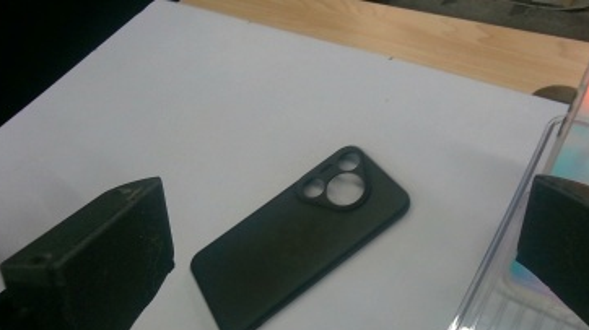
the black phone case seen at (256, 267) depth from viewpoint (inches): 10.1
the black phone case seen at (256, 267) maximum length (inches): 6.3
